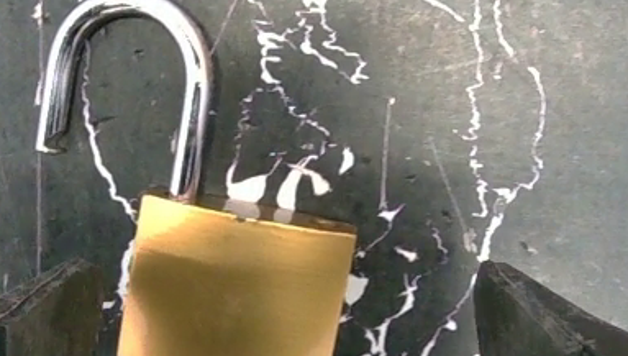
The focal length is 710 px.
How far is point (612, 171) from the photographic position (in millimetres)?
166

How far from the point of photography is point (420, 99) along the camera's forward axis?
16.4 cm

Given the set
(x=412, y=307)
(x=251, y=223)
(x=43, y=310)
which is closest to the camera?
(x=43, y=310)

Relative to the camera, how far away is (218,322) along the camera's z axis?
0.153 meters

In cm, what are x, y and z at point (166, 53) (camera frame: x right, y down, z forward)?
(-3.3, -2.8, 16.2)

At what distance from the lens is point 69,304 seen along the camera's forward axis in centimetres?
13.0

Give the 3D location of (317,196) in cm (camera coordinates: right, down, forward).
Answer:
(0.1, 0.4, 16.7)

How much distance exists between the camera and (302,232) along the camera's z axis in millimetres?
152

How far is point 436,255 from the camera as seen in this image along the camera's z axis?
0.169 metres

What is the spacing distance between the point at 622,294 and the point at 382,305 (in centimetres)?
5.8

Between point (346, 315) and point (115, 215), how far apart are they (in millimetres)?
60

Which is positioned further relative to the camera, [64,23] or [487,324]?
[64,23]

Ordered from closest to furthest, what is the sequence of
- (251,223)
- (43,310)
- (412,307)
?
(43,310)
(251,223)
(412,307)

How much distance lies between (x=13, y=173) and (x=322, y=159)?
0.072 m

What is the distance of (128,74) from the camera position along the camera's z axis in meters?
0.163

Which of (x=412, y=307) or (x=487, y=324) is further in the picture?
(x=412, y=307)

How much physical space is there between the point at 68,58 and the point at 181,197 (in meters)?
0.040

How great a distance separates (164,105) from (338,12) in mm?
45

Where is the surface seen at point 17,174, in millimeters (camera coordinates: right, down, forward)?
(-69, -1, 167)

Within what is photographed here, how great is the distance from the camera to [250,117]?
165 millimetres

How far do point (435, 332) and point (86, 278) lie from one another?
8.3 centimetres

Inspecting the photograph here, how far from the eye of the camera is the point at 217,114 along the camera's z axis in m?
0.165

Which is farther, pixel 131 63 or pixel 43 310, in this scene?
pixel 131 63
